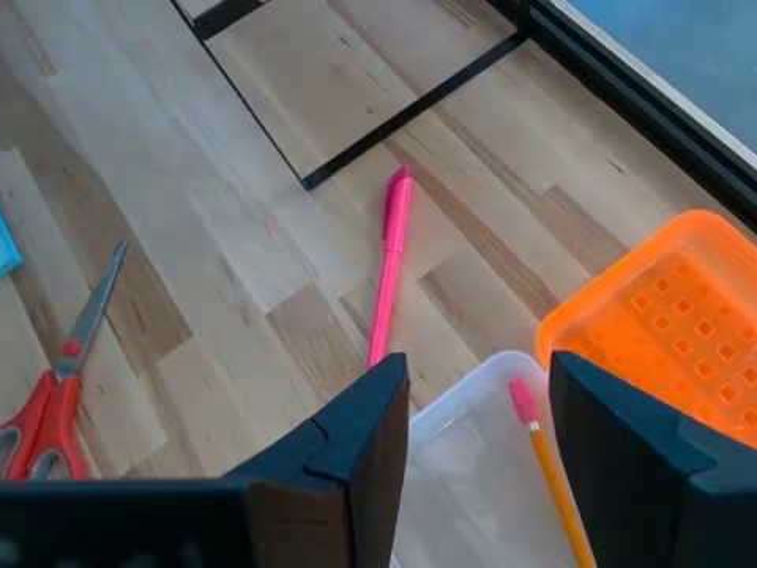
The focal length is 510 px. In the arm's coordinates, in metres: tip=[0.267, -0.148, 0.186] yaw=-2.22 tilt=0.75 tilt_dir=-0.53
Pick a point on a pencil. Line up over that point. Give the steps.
Pencil: at (521, 395)
Where the gripper would land: (498, 450)
Gap right in the image ≈ 0.015 m
Gap up in the image ≈ 0.030 m
Image right, in the arm's axes = (cos(yaw), sin(yaw)) = (cos(-2.22), sin(-2.22)) = (-0.605, -0.797)
Image up, in the arm's axes = (-sin(yaw), cos(yaw)) = (0.797, -0.605)
Move = gap right × image right + gap up × image up = 0.015 × (-0.605, -0.797) + 0.030 × (0.797, -0.605) = (0.015, -0.030) m
Target = tip + move = (0.267, -0.148) + (0.015, -0.030) = (0.282, -0.178) m
Distance to move = √(0.015² + (-0.030)²) = 0.034 m
Lined up before moving (within 0.02 m)? 0.034 ≥ 0.02, so no
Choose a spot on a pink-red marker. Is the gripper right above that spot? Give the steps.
Pink-red marker: at (399, 186)
Where the gripper would land: (498, 450)
Gap right in the image ≈ -0.058 m
Gap up in the image ≈ 0.169 m
Image right, in the arm's axes = (cos(yaw), sin(yaw)) = (cos(-2.22), sin(-2.22)) = (-0.605, -0.797)
Image up, in the arm's axes = (-sin(yaw), cos(yaw)) = (0.797, -0.605)
Move = gap right × image right + gap up × image up = -0.058 × (-0.605, -0.797) + 0.169 × (0.797, -0.605) = (0.170, -0.056) m
Target = tip + move = (0.267, -0.148) + (0.170, -0.056) = (0.437, -0.204) m
Distance to move = √(0.170² + (-0.056)²) = 0.179 m
Lined up (within 0.02 m)? 0.179 ≥ 0.02, so no
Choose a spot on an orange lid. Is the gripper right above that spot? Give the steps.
Orange lid: at (693, 317)
Where the gripper would land: (498, 450)
Gap right in the image ≈ 0.119 m
Gap up in the image ≈ 0.074 m
Image right, in the arm's axes = (cos(yaw), sin(yaw)) = (cos(-2.22), sin(-2.22)) = (-0.605, -0.797)
Image up, in the arm's axes = (-sin(yaw), cos(yaw)) = (0.797, -0.605)
Move = gap right × image right + gap up × image up = 0.119 × (-0.605, -0.797) + 0.074 × (0.797, -0.605) = (-0.013, -0.140) m
Target = tip + move = (0.267, -0.148) + (-0.013, -0.140) = (0.254, -0.288) m
Distance to move = √((-0.013)² + (-0.140)²) = 0.141 m
Lined up (within 0.02 m)? 0.141 ≥ 0.02, so no
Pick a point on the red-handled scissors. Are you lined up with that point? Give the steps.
Red-handled scissors: at (35, 436)
Where the gripper would land: (498, 450)
Gap right in the image ≈ -0.281 m
Gap up in the image ≈ 0.009 m
Image right, in the arm's axes = (cos(yaw), sin(yaw)) = (cos(-2.22), sin(-2.22)) = (-0.605, -0.797)
Image up, in the arm's axes = (-sin(yaw), cos(yaw)) = (0.797, -0.605)
Move = gap right × image right + gap up × image up = -0.281 × (-0.605, -0.797) + 0.009 × (0.797, -0.605) = (0.177, 0.219) m
Target = tip + move = (0.267, -0.148) + (0.177, 0.219) = (0.444, 0.071) m
Distance to move = √(0.177² + 0.219²) = 0.282 m
Lined up (within 0.02 m)? 0.282 ≥ 0.02, so no
